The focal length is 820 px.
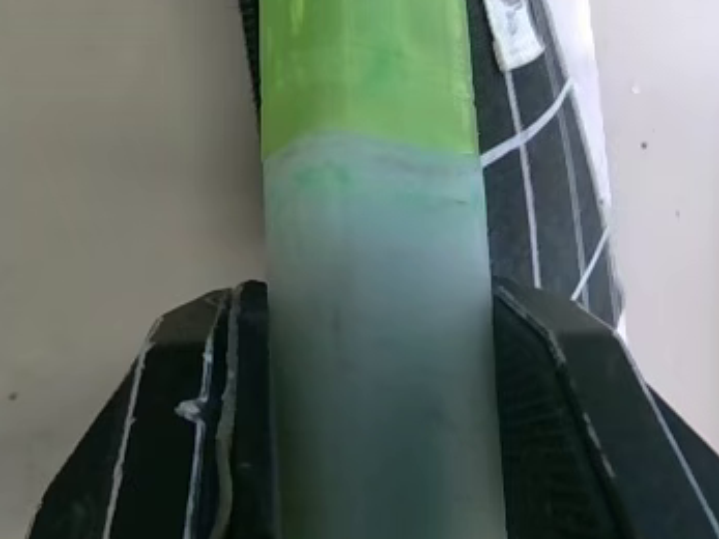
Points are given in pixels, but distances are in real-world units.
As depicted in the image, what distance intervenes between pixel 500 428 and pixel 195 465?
0.04m

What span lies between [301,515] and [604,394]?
3.1 centimetres

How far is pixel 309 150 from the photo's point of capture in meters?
0.09

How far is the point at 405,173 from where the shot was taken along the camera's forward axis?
8.6 cm

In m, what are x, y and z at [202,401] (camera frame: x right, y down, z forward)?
(-0.014, 0.011, 0.071)

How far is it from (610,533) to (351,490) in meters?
0.03

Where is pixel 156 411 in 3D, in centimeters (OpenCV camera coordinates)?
(-1.7, 1.2, 6.9)

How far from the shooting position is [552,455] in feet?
0.24

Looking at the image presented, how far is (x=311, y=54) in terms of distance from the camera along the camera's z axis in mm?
86

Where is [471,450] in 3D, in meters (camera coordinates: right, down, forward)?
(0.011, 0.018, 0.085)

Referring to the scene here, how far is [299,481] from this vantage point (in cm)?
8.1

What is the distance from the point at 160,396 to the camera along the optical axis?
0.07 m

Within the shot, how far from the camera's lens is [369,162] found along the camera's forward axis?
3.33 inches

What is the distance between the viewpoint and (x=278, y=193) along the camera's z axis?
0.288 feet

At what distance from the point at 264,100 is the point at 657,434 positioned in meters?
0.05

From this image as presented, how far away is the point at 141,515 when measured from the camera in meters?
0.06

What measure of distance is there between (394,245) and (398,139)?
0.037ft
